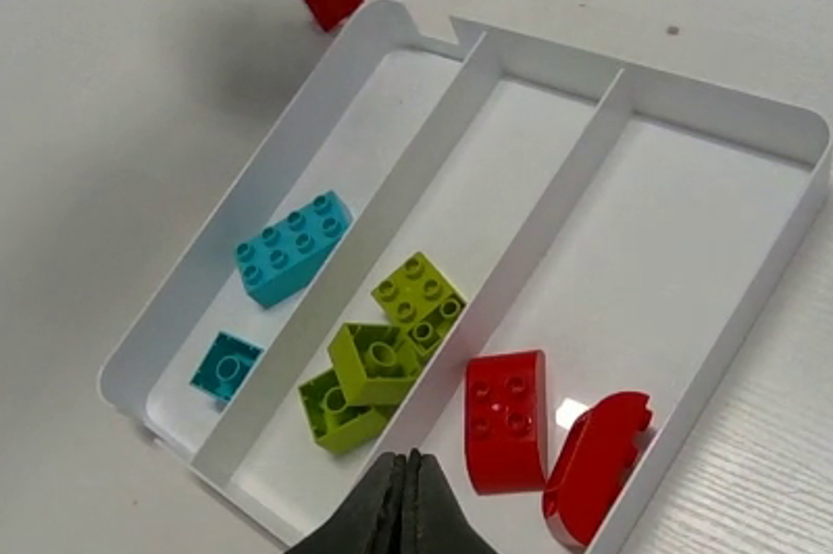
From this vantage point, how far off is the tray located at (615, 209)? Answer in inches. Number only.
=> 15.1
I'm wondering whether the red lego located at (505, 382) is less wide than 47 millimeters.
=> yes
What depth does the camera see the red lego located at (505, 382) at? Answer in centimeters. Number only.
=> 35.0
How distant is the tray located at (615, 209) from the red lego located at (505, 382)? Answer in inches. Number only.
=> 4.1
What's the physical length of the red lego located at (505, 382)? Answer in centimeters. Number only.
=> 5.9
